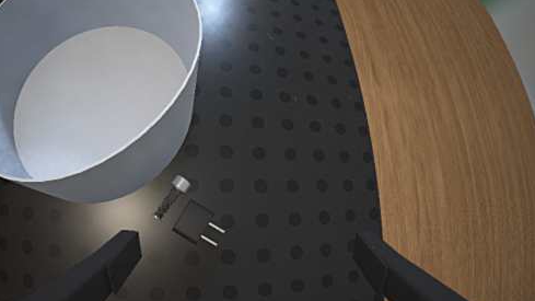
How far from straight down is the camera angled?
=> 25°
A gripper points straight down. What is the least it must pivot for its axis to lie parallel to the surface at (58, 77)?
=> 90°
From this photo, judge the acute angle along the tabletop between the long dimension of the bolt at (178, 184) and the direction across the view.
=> 58°
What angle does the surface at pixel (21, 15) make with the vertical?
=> 0°
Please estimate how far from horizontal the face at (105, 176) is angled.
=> 90°
